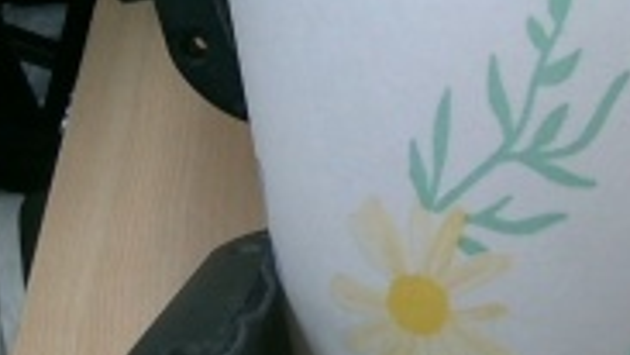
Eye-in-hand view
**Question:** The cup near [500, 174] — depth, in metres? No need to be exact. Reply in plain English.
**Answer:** 0.06 m or so.

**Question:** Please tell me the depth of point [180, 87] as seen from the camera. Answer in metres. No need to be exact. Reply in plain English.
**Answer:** Roughly 0.30 m.

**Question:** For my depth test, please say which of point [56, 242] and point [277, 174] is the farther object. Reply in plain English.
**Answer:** Point [56, 242] is farther.

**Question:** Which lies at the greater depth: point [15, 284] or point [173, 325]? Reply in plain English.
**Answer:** I think point [15, 284].

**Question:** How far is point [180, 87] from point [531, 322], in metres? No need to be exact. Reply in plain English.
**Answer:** Approximately 0.25 m.

